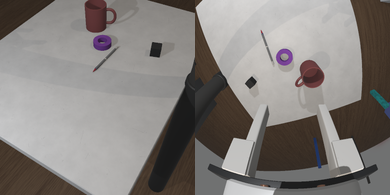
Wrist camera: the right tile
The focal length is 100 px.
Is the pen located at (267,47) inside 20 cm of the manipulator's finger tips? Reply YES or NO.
NO
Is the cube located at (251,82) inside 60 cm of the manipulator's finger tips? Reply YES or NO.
YES
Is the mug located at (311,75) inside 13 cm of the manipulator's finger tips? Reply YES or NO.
NO
